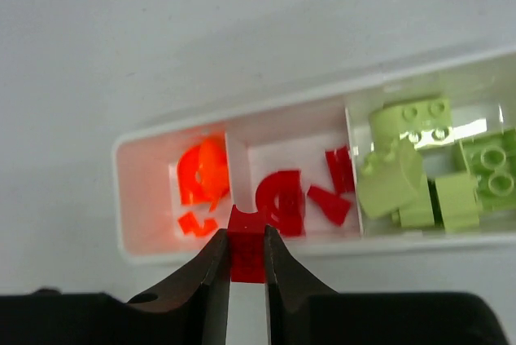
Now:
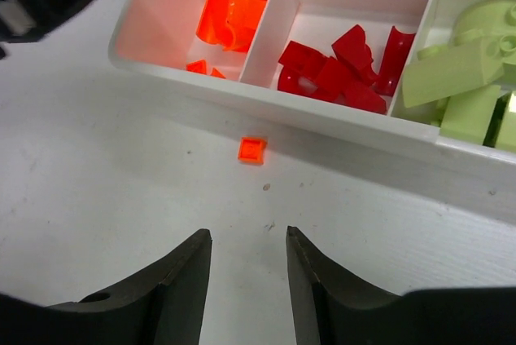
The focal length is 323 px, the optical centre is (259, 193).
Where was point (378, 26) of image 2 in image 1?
[315, 139]
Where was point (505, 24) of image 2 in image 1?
[404, 121]
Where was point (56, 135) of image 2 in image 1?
hidden
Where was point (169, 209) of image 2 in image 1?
hidden
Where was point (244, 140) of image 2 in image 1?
hidden
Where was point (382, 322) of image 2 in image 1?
on the gripper
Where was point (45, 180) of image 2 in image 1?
out of view
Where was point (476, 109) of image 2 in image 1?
[417, 195]
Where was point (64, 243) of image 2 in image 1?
out of view
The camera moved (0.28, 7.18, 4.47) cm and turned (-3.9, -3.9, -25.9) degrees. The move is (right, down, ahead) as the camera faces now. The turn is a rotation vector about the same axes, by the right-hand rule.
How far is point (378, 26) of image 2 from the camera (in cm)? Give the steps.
Match in image 1: (315, 139)
Lens distortion: small
Corrected for the turn = (315, 139) rotated by (3.9, 3.9, 25.9) degrees = (362, 152)
Shift in y = 152 - 26 = 126 px
Pixels from centre = 152 - 193 = -41 px
Depth = (focal length * move down - pixels from centre * move ahead) / shift = (323 * 7.18 - (-41) * 4.47) / 126 = (2319.14 - (-183.27)) / 126 = 2502.41 / 126 = 19.9 cm
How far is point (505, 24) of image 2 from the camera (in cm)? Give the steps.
Match in image 1: (404, 121)
Lens distortion: small
Corrected for the turn = (404, 121) rotated by (3.9, 3.9, 25.9) degrees = (455, 175)
Shift in y = 175 - 24 = 151 px
Pixels from centre = 175 - 193 = -18 px
Depth = (focal length * move down - pixels from centre * move ahead) / shift = (323 * 7.18 - (-18) * 4.47) / 151 = (2319.14 - (-80.46)) / 151 = 2399.6 / 151 = 15.9 cm
